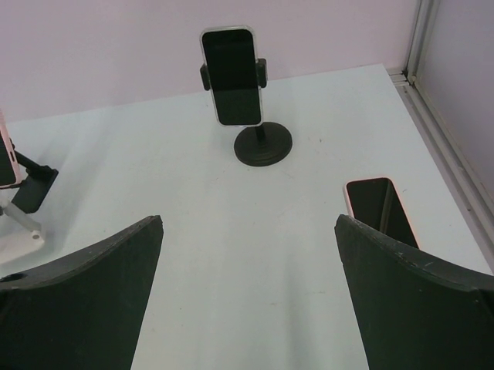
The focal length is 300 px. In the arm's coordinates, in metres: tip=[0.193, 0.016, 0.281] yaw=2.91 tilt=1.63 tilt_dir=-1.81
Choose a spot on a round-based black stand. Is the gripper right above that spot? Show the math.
Round-based black stand: at (261, 146)
Going straight down, the gripper lands at: (296, 356)
Offset right in the image ≈ -0.028 m
Offset up in the image ≈ 0.343 m
Image right, in the arm's axes = (cos(yaw), sin(yaw)) = (cos(2.91), sin(2.91)) = (-0.973, 0.230)
Image up, in the arm's axes = (-sin(yaw), cos(yaw)) = (-0.230, -0.973)
Move = offset right × image right + offset up × image up = -0.028 × (-0.973, 0.230) + 0.343 × (-0.230, -0.973) = (-0.052, -0.340) m
Goal = tip + move = (0.193, 0.016) + (-0.052, -0.340) = (0.141, -0.324) m
Distance to move = √((-0.052)² + (-0.340)²) = 0.344 m
Lined up (within 0.02 m)? 0.344 ≥ 0.02, so no
